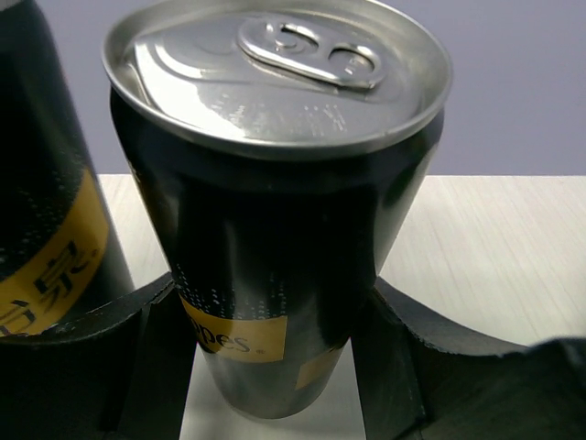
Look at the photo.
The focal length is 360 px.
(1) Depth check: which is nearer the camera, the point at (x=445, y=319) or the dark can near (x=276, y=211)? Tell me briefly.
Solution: That would be the dark can near (x=276, y=211).
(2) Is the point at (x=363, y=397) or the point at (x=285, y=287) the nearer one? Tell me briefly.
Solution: The point at (x=285, y=287) is closest.
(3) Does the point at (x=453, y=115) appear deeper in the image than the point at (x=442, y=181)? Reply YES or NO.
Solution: YES
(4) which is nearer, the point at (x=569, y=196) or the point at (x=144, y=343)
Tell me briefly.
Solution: Should be the point at (x=144, y=343).
